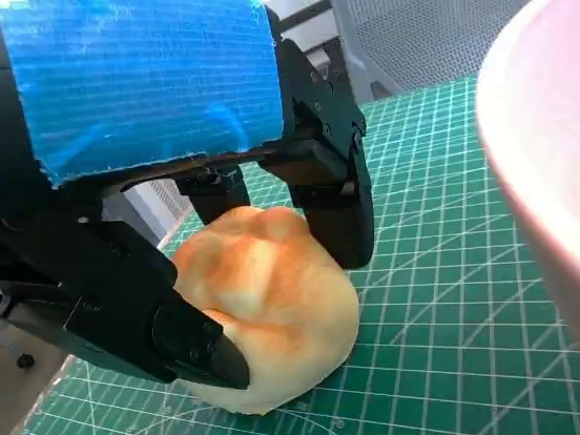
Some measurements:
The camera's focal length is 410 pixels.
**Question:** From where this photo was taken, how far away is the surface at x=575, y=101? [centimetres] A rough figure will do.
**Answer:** 9 centimeters

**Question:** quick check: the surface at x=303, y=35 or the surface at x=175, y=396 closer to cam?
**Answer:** The surface at x=175, y=396

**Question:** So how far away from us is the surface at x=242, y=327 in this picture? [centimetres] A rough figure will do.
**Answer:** 13 centimeters

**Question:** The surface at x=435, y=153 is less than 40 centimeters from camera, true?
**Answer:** Yes

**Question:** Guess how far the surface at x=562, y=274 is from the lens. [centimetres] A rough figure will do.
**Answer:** 4 centimeters

